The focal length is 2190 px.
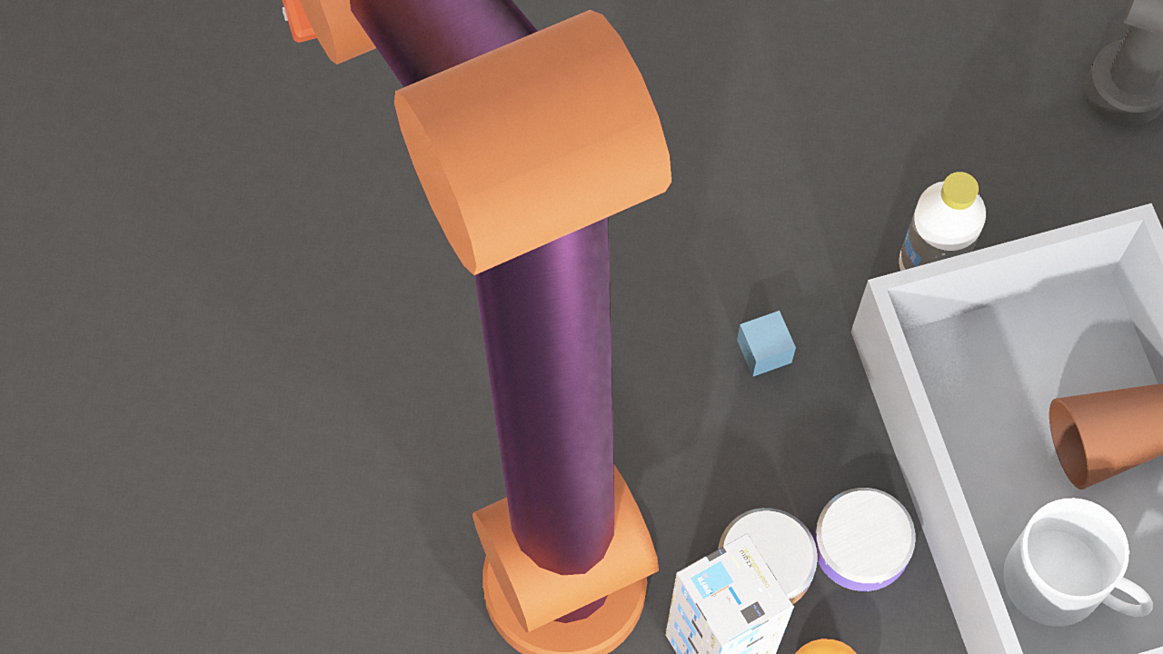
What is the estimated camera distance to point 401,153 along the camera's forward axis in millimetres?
2048

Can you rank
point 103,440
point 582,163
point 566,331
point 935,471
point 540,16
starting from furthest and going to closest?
point 540,16 → point 103,440 → point 935,471 → point 566,331 → point 582,163

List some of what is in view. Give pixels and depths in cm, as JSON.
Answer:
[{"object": "box", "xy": [728, 604], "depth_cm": 168.4}, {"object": "can", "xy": [864, 539], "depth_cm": 187.6}]

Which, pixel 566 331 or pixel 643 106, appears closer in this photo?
pixel 643 106

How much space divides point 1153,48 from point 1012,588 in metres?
0.500

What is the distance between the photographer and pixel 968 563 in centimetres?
179.7

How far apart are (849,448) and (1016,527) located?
6.28 inches

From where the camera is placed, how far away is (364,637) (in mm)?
1877

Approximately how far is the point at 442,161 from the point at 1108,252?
0.983 metres

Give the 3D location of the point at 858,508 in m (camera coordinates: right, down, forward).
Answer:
(0.238, 0.156, 1.887)

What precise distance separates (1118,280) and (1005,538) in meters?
0.269

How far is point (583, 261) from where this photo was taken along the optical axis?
1249mm

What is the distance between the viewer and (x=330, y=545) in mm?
1907

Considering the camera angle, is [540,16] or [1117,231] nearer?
[1117,231]

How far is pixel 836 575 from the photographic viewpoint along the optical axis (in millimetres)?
1877

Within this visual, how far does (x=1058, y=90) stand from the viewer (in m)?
2.078

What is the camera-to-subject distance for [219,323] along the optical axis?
6.505 feet

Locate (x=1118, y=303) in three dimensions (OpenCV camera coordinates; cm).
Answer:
(48.7, -2.1, 199.4)
